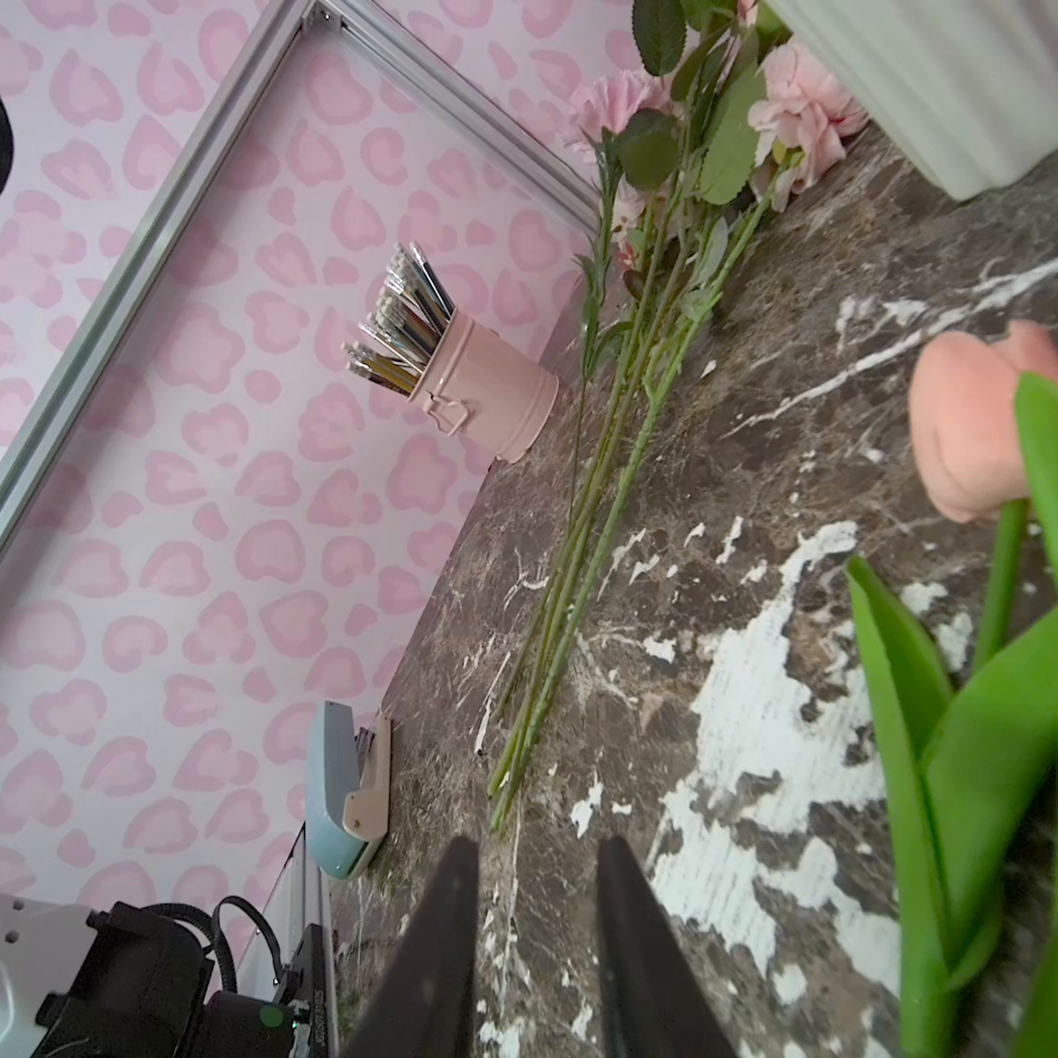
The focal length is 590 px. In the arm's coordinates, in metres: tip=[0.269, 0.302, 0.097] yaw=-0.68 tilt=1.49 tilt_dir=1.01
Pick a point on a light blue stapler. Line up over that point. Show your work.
Light blue stapler: at (346, 802)
Spot straight below the gripper: (904, 1005)
Offset right in the picture: about -0.333 m
Offset up in the picture: about 0.202 m
Picture right, in the arm's axes = (cos(yaw), sin(yaw)) = (cos(-0.68), sin(-0.68)) = (0.778, -0.629)
Picture up, in the arm's axes = (-sin(yaw), cos(yaw)) = (0.629, 0.778)
Move = offset right * picture right + offset up * picture up = -0.333 * (0.778, -0.629) + 0.202 * (0.629, 0.778) = (-0.132, 0.367) m
Target = tip + move = (0.269, 0.302) + (-0.132, 0.367) = (0.137, 0.669) m
Length of the move = sqrt((-0.132)^2 + 0.367^2) = 0.390 m
Lined up already (within 0.02 m)? 0.390 >= 0.02, so no
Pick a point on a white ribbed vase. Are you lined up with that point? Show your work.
White ribbed vase: at (980, 82)
Spot straight below the gripper: (904, 1005)
Offset right in the picture: about 0.153 m
Offset up in the picture: about 0.167 m
Picture right, in the arm's axes = (cos(yaw), sin(yaw)) = (cos(-0.68), sin(-0.68)) = (0.778, -0.629)
Picture up, in the arm's axes = (-sin(yaw), cos(yaw)) = (0.629, 0.778)
Move = offset right * picture right + offset up * picture up = 0.153 * (0.778, -0.629) + 0.167 * (0.629, 0.778) = (0.224, 0.034) m
Target = tip + move = (0.269, 0.302) + (0.224, 0.034) = (0.493, 0.336) m
Length of the move = sqrt(0.224^2 + 0.034^2) = 0.227 m
Lined up (within 0.02 m)? 0.227 >= 0.02, so no
